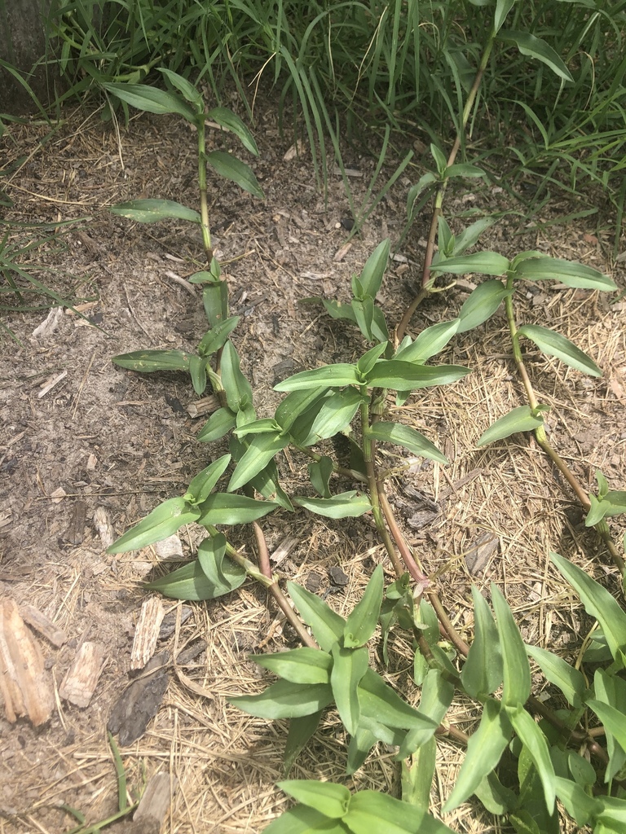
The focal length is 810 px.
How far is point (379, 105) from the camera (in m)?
0.516
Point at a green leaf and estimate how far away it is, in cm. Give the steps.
Pixel: (511, 654)
Edges: (492, 582), (519, 704)
Apparent span = √((519 − 492)² + (704 − 582)²) = 125 px
True span ≈ 5.7 cm
Distance = focal length × true span / apparent span = 810 × 5.7 / 125 = 36.9 cm
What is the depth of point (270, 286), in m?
0.497
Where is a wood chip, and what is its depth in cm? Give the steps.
Pixel: (147, 632)
Edges: (137, 668), (156, 596)
Apparent span = √((156 − 137)² + (668 − 596)²) = 74 px
True span ≈ 3.9 cm
Distance = focal length × true span / apparent span = 810 × 3.9 / 74 = 42.7 cm
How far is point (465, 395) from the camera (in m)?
0.488
